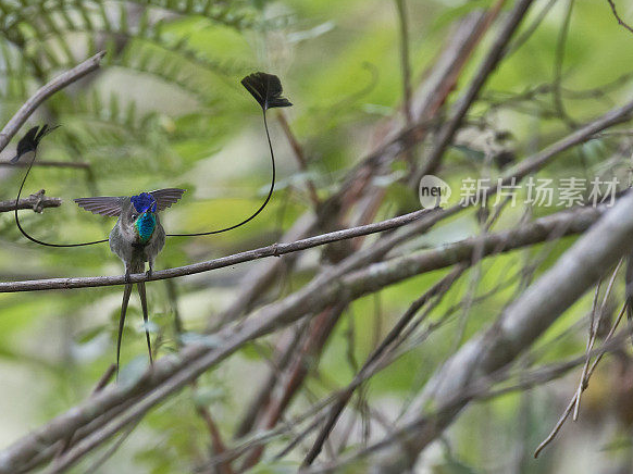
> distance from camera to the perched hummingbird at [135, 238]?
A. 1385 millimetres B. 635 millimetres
B. 635 millimetres
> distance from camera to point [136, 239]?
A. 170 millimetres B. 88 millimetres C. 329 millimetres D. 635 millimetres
D. 635 millimetres
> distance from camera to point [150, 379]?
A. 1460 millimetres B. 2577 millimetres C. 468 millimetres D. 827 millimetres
D. 827 millimetres
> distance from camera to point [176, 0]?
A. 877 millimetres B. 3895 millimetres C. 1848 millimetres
A. 877 millimetres
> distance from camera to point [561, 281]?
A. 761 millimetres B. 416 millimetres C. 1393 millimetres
A. 761 millimetres
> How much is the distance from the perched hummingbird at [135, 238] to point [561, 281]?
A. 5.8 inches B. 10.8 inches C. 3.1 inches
B. 10.8 inches
